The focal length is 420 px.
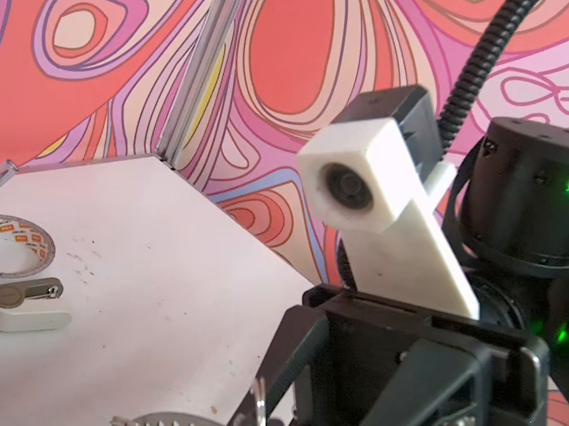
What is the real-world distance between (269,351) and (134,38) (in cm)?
60.0

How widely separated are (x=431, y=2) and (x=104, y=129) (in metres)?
0.54

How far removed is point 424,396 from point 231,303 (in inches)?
16.92

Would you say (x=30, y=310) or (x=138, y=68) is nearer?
(x=30, y=310)

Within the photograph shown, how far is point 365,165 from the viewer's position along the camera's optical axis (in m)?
0.13

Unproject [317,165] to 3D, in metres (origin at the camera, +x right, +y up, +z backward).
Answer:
(0.011, 0.015, -0.146)

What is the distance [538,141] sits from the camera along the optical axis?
182 millimetres

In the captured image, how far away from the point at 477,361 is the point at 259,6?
0.71m

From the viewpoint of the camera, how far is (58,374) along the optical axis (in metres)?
0.35

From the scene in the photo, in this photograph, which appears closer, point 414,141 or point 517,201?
point 414,141

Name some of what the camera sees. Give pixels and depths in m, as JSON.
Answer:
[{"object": "small white gadget", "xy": [30, 307], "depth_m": 0.354}, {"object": "tape roll", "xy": [7, 245], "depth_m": 0.427}]

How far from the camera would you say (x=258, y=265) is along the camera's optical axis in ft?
2.13

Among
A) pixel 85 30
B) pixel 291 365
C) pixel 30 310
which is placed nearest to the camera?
pixel 291 365

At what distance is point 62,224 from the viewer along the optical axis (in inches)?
19.59

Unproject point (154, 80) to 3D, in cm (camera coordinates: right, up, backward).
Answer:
(-22.8, 21.7, -71.6)

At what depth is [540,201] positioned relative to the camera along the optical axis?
186 mm

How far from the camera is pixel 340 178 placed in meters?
0.14

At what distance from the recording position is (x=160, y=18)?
0.65m
